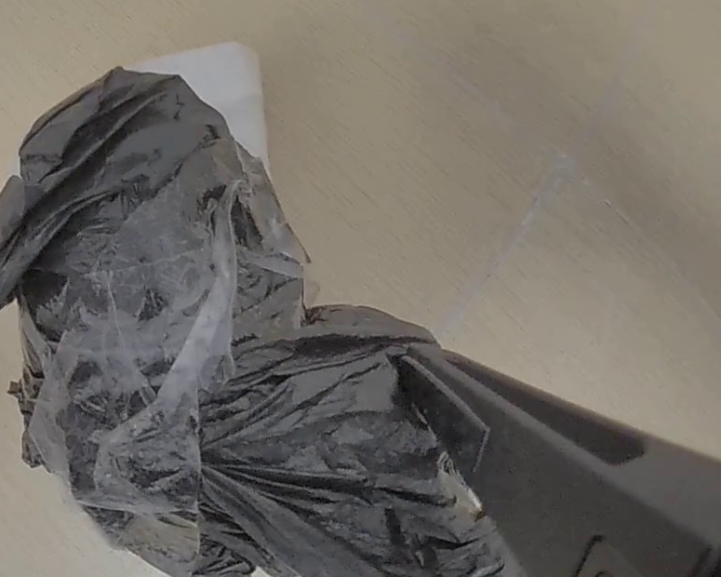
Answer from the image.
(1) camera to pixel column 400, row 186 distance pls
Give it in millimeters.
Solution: 185 mm
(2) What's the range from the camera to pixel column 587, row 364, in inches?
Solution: 7.5 in
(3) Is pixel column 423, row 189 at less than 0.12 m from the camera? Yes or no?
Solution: no
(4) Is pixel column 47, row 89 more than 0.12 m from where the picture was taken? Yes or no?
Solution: yes
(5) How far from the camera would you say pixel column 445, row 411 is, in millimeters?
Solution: 99 mm
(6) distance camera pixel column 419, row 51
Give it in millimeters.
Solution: 197 mm
